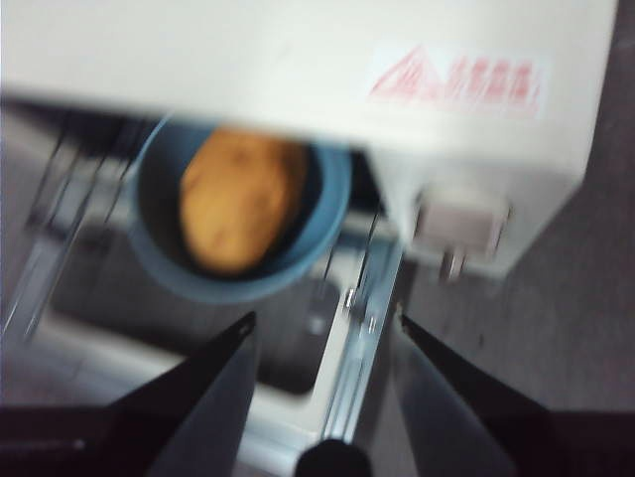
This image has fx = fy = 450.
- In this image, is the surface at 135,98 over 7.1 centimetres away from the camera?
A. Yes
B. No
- A
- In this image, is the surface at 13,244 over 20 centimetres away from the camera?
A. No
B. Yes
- B
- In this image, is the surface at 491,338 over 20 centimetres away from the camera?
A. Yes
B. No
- A
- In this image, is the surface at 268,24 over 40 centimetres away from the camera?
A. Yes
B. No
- B
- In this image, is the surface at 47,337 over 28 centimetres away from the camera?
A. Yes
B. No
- A
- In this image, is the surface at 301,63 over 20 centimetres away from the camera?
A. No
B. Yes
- A
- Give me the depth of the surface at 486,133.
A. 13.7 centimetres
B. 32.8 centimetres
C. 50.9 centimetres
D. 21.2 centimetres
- A
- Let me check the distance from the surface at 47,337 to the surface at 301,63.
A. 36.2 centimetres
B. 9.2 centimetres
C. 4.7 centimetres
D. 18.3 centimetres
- A
